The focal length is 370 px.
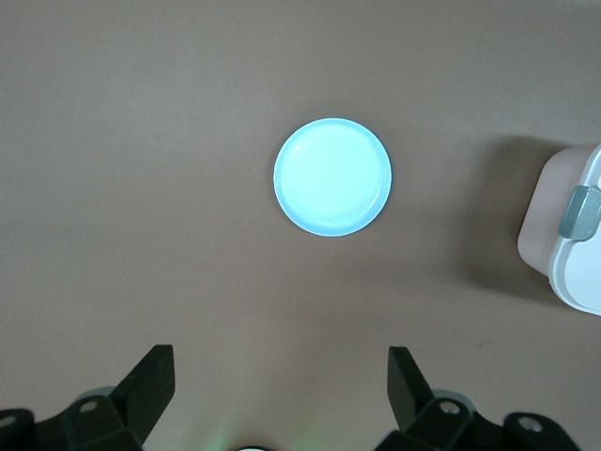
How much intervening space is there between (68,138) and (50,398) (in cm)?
49.8

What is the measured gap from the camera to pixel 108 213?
2.036 ft

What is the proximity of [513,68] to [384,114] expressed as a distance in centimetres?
20.4

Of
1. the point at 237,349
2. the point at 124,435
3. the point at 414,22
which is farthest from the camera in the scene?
the point at 237,349

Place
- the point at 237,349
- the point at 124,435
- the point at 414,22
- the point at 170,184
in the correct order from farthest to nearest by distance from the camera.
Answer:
the point at 237,349 → the point at 170,184 → the point at 414,22 → the point at 124,435

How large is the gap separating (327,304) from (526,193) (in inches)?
14.82

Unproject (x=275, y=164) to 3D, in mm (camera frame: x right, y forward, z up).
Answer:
(-44, 576, 102)

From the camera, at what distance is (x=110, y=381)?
685 millimetres

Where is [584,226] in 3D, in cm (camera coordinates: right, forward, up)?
(34.0, 43.6, 0.3)

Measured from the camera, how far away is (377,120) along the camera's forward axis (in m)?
0.57

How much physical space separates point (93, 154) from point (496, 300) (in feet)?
2.38

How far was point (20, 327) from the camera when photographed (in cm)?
66.9

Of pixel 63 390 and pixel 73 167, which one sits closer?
pixel 73 167

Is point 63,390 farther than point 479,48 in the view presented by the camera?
Yes

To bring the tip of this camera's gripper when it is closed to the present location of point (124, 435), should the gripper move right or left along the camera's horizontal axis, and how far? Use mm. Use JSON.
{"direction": "left", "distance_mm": 32}

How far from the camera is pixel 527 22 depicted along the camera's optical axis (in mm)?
538

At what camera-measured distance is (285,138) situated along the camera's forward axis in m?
0.58

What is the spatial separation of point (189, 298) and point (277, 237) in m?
0.20

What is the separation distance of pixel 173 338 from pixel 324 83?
515 millimetres

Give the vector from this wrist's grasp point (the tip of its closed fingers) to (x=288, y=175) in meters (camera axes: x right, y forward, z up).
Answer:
(-0.013, 0.422, 0.150)

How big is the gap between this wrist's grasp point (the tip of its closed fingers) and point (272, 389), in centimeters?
56.4

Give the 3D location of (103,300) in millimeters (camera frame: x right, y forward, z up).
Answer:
(-360, 653, -128)

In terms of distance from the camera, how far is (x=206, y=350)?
66.4 cm

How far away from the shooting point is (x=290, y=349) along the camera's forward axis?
65.7cm

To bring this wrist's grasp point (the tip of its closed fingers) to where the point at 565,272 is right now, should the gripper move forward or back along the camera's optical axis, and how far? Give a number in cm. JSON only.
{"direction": "forward", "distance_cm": 28.7}

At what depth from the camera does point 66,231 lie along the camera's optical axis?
2.065 ft

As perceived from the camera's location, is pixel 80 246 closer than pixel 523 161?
No
